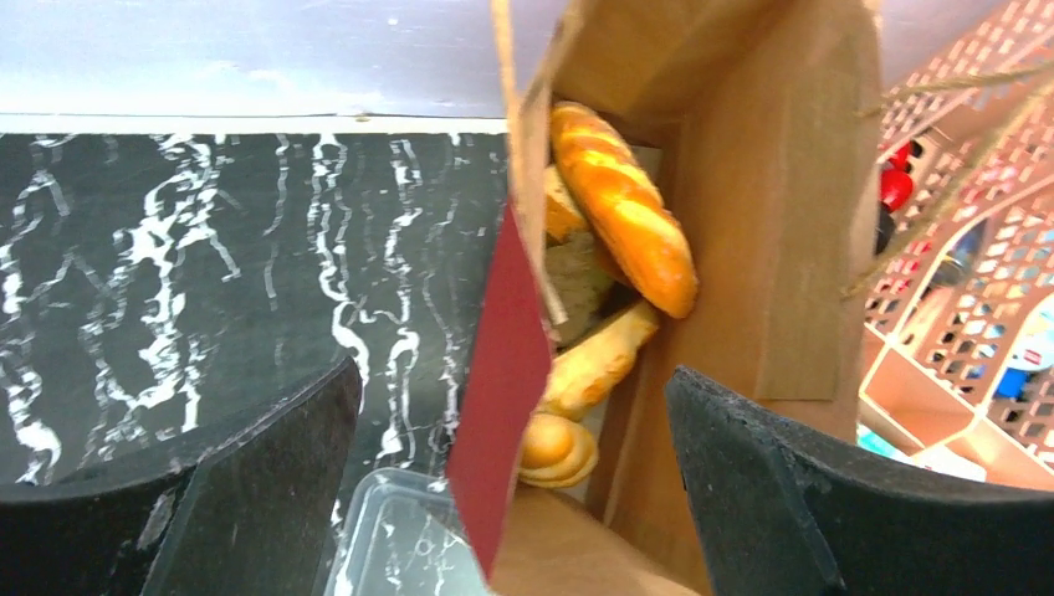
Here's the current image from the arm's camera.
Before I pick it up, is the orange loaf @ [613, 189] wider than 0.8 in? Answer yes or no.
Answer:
Yes
